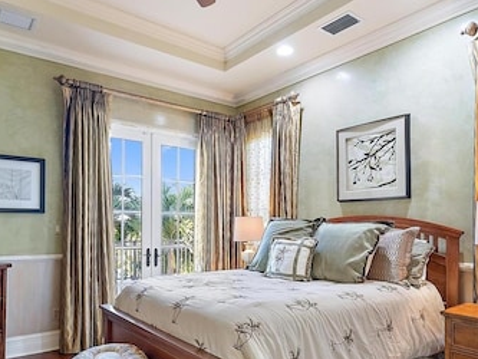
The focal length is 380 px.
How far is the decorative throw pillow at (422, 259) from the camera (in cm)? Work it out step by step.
Endpoints: (425, 240), (413, 285)
Actual size ≈ 35.1 cm
Size in the image = √((425 - 413)² + (285 - 240)²) = 47 px
Distance from the camera = focal length × actual size / size in the image = 380 × 35.1 / 47 = 283.8 cm
